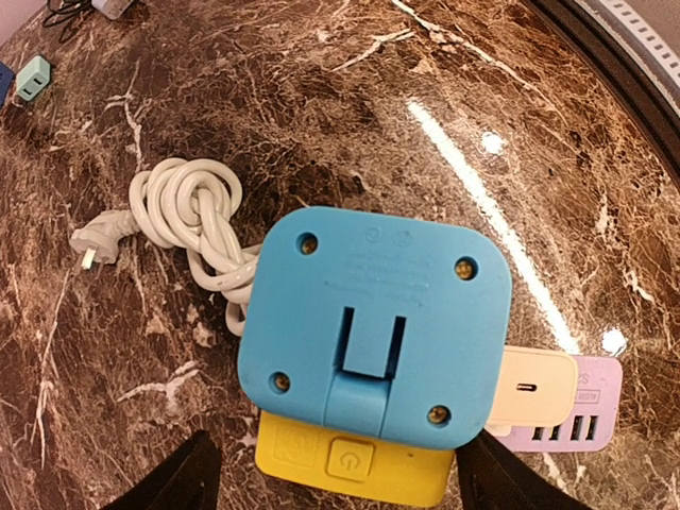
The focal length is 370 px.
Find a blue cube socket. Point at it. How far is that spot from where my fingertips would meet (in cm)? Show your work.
Where the fingertips would meet: pixel (339, 449), depth: about 9.2 cm
Blue cube socket: pixel (378, 313), depth: about 8.5 cm
Forward = object depth - fingertip depth = 8.5 - 9.2 = -0.7 cm
Right of the fingertips: about 0.9 cm
Down from the fingertips: about -4.1 cm
Distance = sqrt(forward^2 + right^2 + down^2) = sqrt((-0.7)^2 + 0.9^2 + (-4.1)^2) = 4.3 cm
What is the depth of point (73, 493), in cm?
19.1
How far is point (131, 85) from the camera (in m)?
0.261
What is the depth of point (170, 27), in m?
0.272
